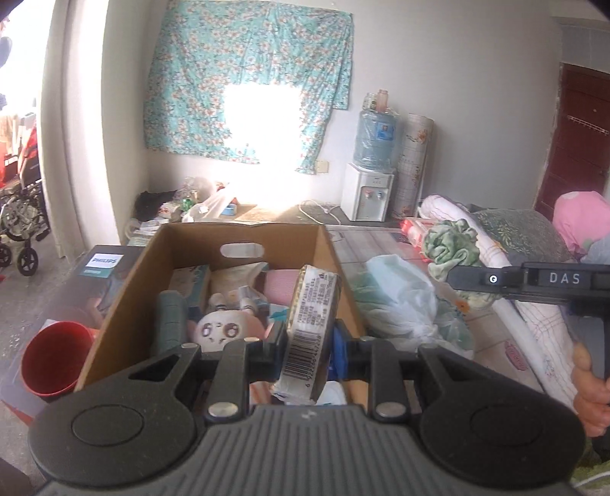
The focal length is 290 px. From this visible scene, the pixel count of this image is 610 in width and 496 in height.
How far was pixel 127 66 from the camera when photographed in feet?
3.65

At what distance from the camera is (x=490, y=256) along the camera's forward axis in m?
0.57

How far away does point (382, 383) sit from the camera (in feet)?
0.24

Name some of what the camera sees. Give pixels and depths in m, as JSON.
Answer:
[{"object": "small wrapped packet", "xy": [311, 324], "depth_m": 0.136}, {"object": "open cardboard box", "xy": [129, 284], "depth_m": 0.315}, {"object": "floral curtain", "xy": [248, 80], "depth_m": 1.547}]

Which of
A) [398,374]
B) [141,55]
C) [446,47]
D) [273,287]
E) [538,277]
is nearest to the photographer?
[398,374]

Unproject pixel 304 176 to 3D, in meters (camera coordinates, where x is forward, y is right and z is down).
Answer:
(1.993, -0.024, -0.599)

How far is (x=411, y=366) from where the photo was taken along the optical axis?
0.09 meters

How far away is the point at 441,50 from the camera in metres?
1.52

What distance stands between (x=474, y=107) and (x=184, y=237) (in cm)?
238.6

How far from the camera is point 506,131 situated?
1917 millimetres

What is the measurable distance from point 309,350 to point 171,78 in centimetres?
198.5

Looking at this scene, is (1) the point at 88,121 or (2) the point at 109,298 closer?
(2) the point at 109,298

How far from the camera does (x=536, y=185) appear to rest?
7.434 feet

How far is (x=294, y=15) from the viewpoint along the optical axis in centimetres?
132.9

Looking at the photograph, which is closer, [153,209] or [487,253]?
[487,253]

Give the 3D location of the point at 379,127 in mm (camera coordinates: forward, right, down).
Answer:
(1619, 449, -835)

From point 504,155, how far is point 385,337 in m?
2.65

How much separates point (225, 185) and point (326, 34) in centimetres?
128.6
